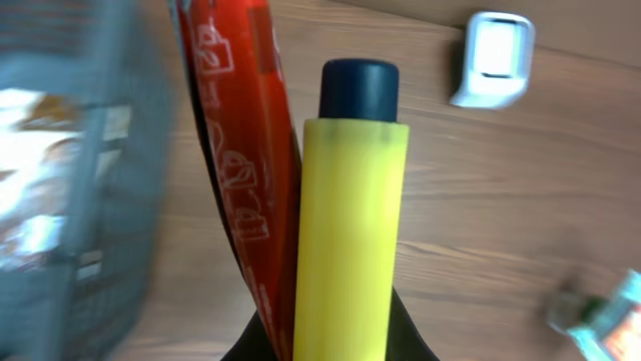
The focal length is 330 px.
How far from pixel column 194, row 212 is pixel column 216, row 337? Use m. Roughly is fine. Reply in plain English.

Estimated: 0.17 metres.

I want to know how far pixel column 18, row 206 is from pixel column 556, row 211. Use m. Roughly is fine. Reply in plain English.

I'd say 0.78 metres.

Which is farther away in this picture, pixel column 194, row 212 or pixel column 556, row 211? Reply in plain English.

Pixel column 556, row 211 is more distant.

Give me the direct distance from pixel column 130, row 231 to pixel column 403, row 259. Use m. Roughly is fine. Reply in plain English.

approx 0.38 metres

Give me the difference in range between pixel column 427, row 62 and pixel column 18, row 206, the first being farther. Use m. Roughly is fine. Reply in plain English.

Roughly 0.17 metres farther from the camera.

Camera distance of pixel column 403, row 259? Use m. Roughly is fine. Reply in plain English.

It's about 0.49 metres away.

